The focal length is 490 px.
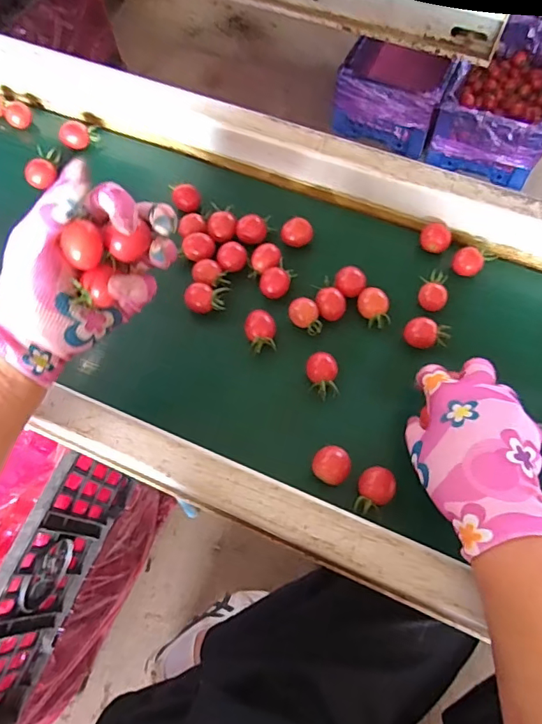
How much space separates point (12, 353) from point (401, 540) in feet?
0.946

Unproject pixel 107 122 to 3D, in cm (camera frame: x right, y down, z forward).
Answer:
(-19.5, -28.4, 58.9)

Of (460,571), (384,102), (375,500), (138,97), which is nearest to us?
(460,571)

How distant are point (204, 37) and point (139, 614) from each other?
151.8 centimetres

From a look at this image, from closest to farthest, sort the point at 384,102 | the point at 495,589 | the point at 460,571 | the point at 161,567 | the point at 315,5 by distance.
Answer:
1. the point at 495,589
2. the point at 460,571
3. the point at 161,567
4. the point at 315,5
5. the point at 384,102

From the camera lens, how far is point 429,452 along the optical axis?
1.142 feet

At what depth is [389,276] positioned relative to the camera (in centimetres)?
49.3

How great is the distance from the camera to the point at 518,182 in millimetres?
1164

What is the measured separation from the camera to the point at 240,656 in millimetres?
444

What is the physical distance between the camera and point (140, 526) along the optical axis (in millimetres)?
768

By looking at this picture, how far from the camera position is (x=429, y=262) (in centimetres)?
50.8

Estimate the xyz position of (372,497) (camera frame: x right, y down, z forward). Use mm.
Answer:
(80, 106, 388)

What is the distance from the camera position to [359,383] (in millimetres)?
459

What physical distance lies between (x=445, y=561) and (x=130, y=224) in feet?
0.998

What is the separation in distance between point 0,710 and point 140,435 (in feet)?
1.545

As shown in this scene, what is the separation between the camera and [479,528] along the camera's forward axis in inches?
11.89

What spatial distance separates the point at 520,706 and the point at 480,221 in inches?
15.36

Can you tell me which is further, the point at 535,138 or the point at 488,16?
the point at 535,138

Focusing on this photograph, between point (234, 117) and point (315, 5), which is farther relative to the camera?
point (315, 5)

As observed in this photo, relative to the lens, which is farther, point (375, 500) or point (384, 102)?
point (384, 102)

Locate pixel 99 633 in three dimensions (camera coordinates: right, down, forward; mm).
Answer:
(-254, 401, 733)

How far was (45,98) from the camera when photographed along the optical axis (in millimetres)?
593

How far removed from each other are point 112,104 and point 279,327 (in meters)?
0.346
